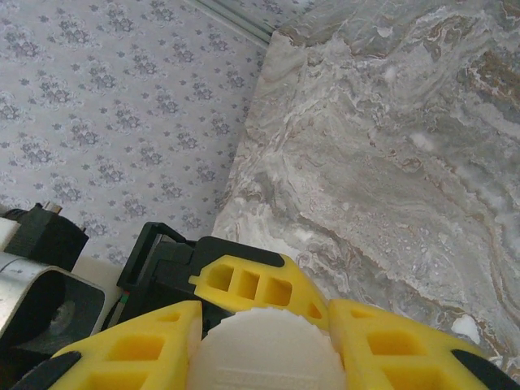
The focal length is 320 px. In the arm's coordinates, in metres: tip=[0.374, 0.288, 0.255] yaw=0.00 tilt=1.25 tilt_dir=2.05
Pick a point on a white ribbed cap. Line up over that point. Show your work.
White ribbed cap: pixel (261, 348)
Where the gripper would land: (264, 315)
Offset right in the picture ≈ 0.010 m
Offset up in the picture ≈ -0.011 m
Picture right, in the arm's axes = (cos(yaw), sin(yaw)) = (cos(0.00), sin(0.00)) = (1.000, 0.000)
Picture up, in the arm's axes = (-sin(yaw), cos(yaw)) = (0.000, 1.000)
Move = offset right × picture right + offset up × picture up = 0.010 × (1.000, 0.000) + (-0.011) × (0.000, 1.000) = (0.010, -0.011) m
Target = tip + move = (0.374, 0.288) + (0.010, -0.011) = (0.384, 0.277) m
Distance to move = √(0.010² + (-0.011)²) = 0.015 m
Lined up before the move (within 0.02 m)? 0.015 < 0.02, so yes
